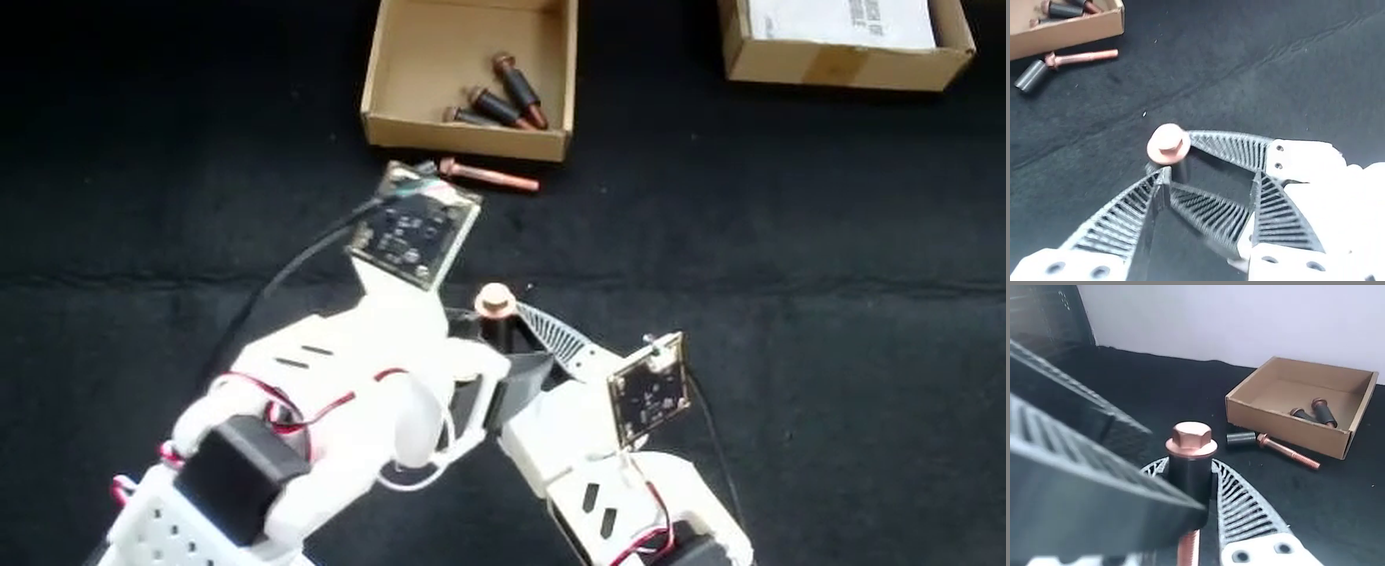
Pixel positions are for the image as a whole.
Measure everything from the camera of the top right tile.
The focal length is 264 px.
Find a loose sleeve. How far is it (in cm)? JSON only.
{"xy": [1031, 75], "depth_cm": 27.4}
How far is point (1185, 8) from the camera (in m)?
0.362
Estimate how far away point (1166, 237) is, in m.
0.253
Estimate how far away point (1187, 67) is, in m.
0.328
